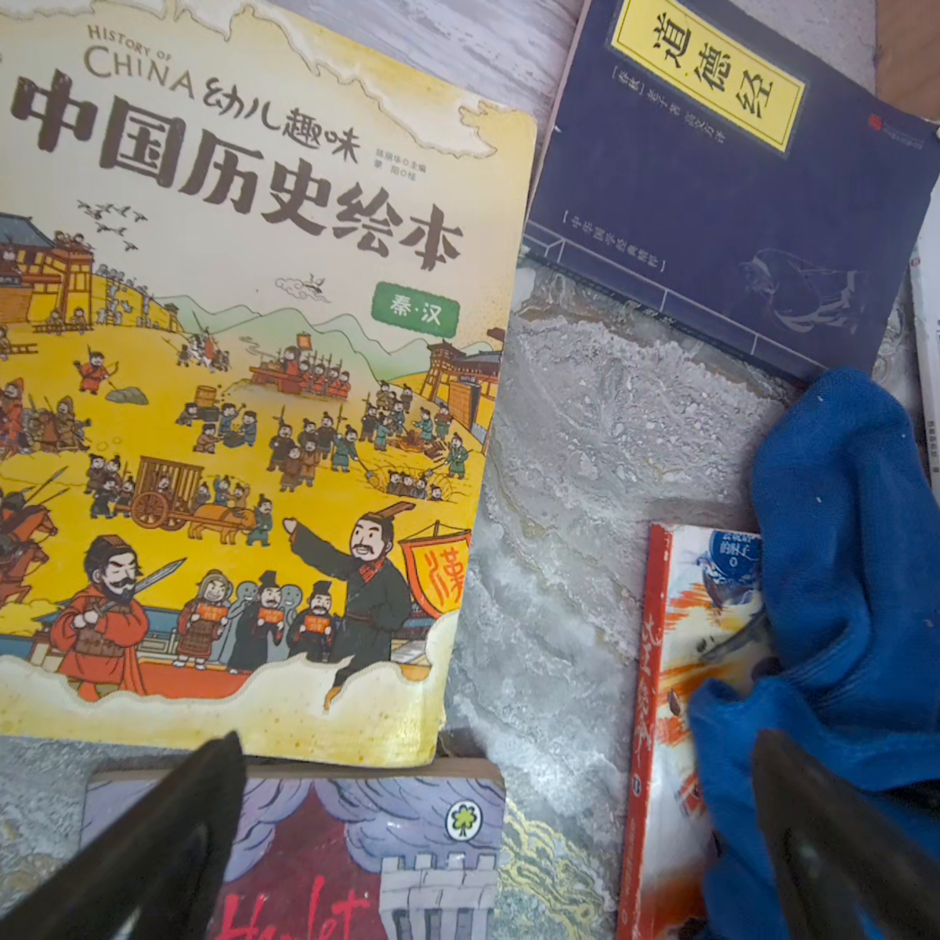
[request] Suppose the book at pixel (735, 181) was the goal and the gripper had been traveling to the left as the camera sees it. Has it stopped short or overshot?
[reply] overshot
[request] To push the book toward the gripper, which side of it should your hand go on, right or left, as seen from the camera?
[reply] right
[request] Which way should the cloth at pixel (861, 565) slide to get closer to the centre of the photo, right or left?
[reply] left
